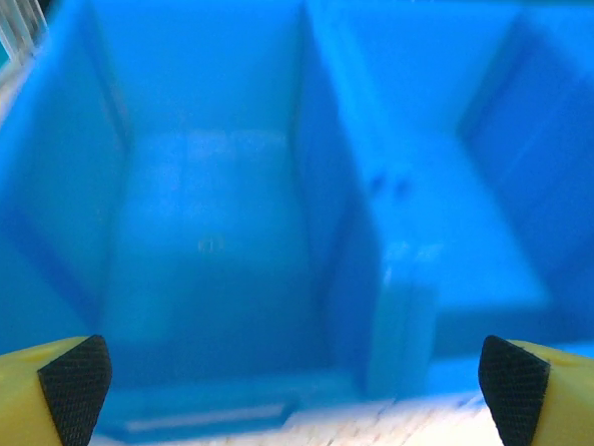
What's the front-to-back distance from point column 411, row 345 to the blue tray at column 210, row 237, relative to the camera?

Taking point column 411, row 345 as the reference, the blue tray at column 210, row 237 is farther away by 4.4 inches.

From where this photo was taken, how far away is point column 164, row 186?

Point column 164, row 186 has a depth from the camera of 10.9 inches.

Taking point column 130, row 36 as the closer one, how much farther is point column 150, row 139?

With point column 130, row 36 set to zero depth, point column 150, row 139 sits at 2.2 inches.

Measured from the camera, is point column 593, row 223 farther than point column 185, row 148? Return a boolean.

false

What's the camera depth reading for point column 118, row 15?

Point column 118, row 15 lies at roughly 9.4 inches from the camera.

